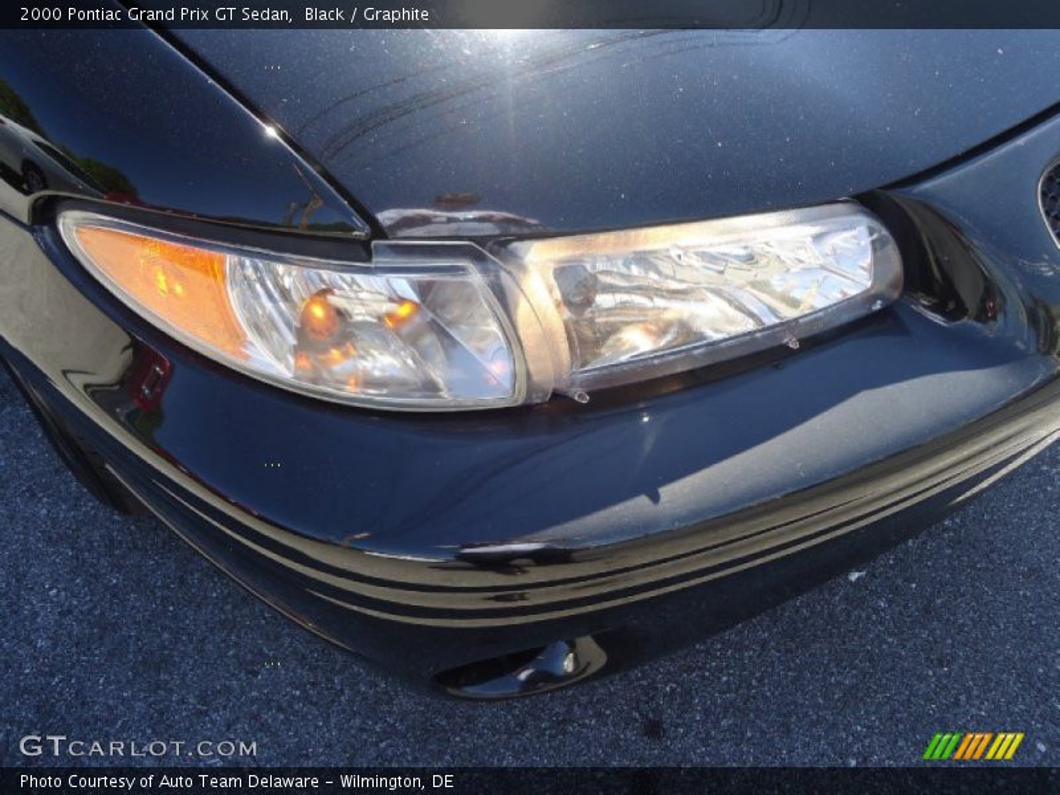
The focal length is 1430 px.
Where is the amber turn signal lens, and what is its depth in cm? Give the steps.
Pixel: (170, 282)
Opposite edges: (78, 227), (245, 335)
Apparent size = √((245 − 78)² + (335 − 227)²) = 199 px
True size ≈ 15.3 cm
Depth = focal length × true size / apparent size = 1430 × 15.3 / 199 = 109.9 cm
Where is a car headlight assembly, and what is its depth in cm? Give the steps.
Pixel: (502, 302)
Opposite edges: (125, 302), (900, 289)
Apparent size = √((900 − 125)² + (302 − 289)²) = 775 px
True size ≈ 59.3 cm
Depth = focal length × true size / apparent size = 1430 × 59.3 / 775 = 109.4 cm
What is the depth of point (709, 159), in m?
1.10
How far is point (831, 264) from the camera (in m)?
1.15
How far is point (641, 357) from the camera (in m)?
1.11
